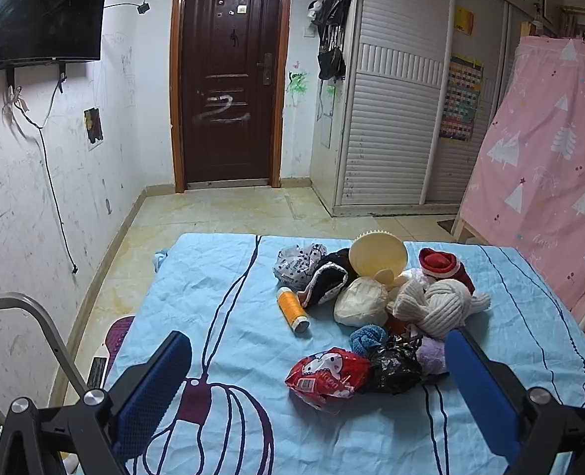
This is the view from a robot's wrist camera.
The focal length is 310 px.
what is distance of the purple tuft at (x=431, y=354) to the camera 23.2 centimeters
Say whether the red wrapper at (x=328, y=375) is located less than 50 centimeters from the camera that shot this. Yes
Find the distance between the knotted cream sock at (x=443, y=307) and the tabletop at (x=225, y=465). 22.6 centimeters
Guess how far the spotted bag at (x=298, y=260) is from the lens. 36.2 centimeters
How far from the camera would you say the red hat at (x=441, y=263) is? 29.3 centimeters
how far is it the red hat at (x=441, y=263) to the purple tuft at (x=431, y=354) 10.3 centimeters
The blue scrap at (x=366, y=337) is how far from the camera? 25.7 centimeters
